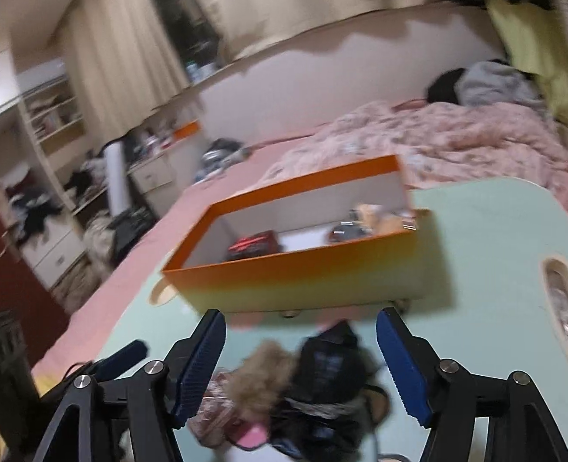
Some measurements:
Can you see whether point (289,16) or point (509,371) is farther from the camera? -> point (289,16)
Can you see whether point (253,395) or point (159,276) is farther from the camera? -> point (159,276)
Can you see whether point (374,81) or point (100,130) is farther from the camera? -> point (100,130)
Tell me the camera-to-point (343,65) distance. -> 116.5cm
